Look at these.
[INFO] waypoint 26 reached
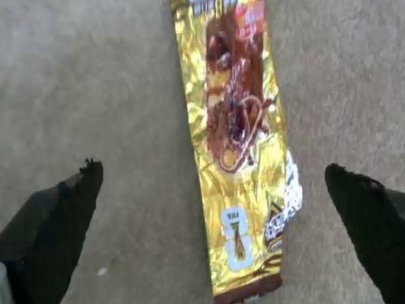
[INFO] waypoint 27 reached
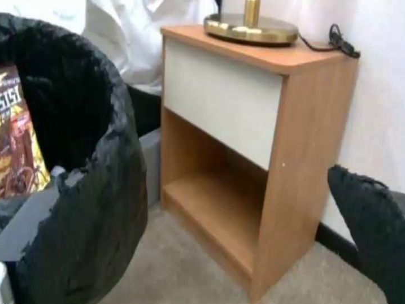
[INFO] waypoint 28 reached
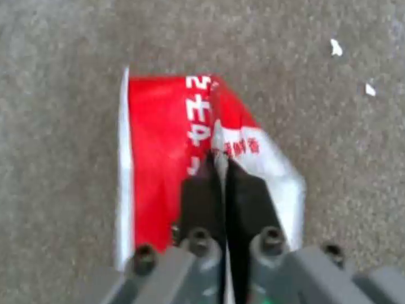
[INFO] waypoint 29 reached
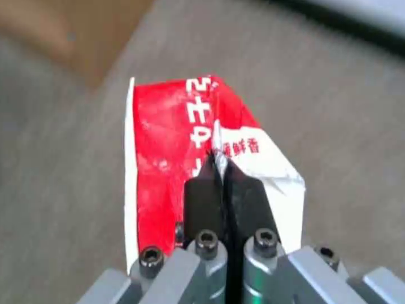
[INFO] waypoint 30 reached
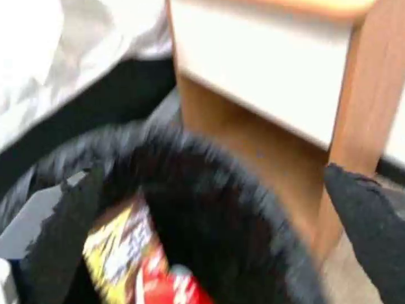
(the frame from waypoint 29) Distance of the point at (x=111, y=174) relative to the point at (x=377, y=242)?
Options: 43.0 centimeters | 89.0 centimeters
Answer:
43.0 centimeters
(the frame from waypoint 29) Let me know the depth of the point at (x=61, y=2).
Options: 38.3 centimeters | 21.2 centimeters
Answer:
38.3 centimeters
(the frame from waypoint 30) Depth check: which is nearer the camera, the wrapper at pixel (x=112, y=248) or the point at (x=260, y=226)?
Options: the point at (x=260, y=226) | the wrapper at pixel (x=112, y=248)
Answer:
the point at (x=260, y=226)
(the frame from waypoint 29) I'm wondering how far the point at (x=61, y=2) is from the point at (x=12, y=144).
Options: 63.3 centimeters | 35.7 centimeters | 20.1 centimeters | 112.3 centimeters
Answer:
20.1 centimeters
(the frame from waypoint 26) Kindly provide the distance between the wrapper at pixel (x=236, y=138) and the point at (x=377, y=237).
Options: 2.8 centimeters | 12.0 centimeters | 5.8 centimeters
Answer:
12.0 centimeters
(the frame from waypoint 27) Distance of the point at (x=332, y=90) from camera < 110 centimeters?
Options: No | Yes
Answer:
Yes
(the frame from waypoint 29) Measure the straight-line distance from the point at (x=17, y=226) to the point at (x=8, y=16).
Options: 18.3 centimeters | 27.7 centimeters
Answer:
27.7 centimeters
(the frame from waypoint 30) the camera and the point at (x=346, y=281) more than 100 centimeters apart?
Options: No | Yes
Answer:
No
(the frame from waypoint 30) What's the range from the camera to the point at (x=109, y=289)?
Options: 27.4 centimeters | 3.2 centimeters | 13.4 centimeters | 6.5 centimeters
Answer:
27.4 centimeters
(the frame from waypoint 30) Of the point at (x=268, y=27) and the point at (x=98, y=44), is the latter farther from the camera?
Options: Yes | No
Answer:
Yes
